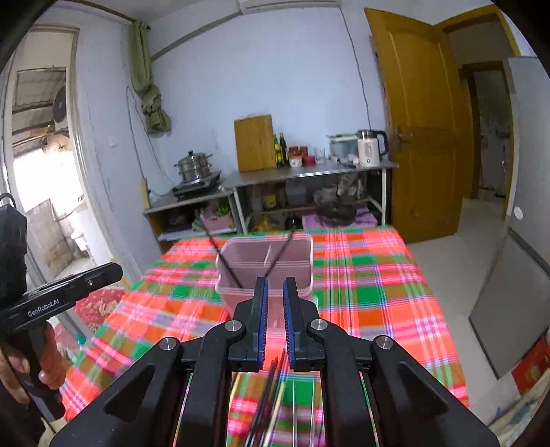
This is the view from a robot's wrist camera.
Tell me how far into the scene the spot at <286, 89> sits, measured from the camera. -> 1.41 m
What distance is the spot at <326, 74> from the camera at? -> 1.32 m
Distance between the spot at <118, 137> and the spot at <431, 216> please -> 2.53 m
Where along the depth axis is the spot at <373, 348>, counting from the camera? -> 0.06 m
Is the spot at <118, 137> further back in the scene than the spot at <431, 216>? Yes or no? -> no
